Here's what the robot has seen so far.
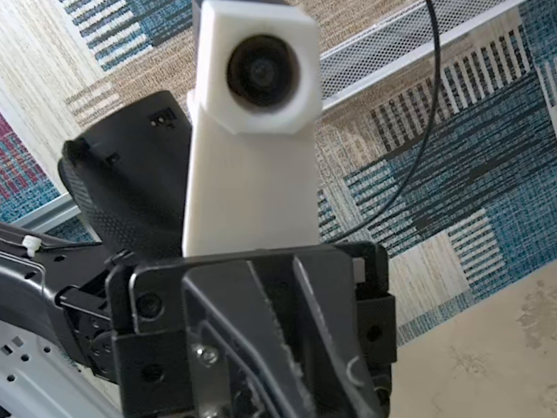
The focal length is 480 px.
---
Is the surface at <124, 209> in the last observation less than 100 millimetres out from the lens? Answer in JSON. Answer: {"value": false}
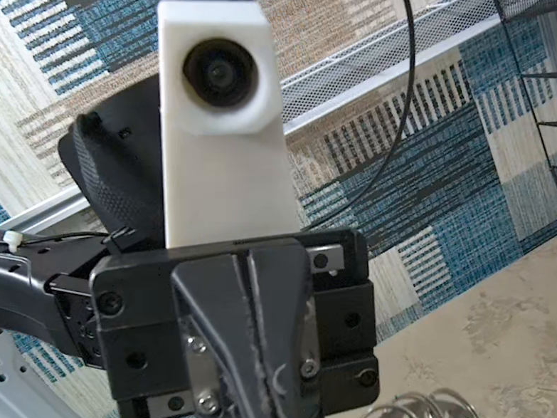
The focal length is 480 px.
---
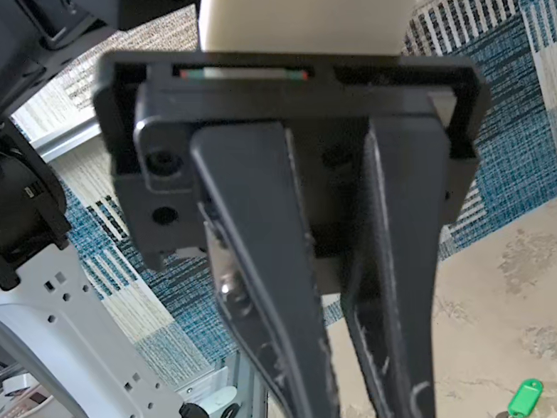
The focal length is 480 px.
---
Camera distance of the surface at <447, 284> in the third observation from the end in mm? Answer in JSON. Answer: {"value_mm": 748}
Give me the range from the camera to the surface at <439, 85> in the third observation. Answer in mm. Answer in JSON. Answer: {"value_mm": 138}
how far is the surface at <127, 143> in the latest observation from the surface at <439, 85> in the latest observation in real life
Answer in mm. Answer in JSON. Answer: {"value_mm": 86}
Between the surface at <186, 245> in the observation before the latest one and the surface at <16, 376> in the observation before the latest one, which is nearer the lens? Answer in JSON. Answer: {"value": "surface at <186, 245> in the observation before the latest one"}
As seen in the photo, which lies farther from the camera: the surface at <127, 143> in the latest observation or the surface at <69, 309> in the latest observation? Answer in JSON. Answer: {"value": "surface at <69, 309> in the latest observation"}
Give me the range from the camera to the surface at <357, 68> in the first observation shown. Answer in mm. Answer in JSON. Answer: {"value_mm": 643}
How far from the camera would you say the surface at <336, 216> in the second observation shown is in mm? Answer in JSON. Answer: {"value_mm": 777}
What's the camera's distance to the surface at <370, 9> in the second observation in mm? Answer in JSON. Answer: {"value_mm": 714}
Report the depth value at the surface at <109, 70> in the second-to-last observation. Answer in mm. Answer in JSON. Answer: {"value_mm": 722}
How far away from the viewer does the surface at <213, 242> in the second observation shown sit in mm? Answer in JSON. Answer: {"value_mm": 189}
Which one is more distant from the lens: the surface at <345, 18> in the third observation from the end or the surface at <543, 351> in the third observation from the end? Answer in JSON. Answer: {"value": "surface at <345, 18> in the third observation from the end"}
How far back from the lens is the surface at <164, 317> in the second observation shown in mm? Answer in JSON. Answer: {"value_mm": 176}
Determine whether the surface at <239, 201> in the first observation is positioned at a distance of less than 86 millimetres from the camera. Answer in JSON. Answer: {"value": false}
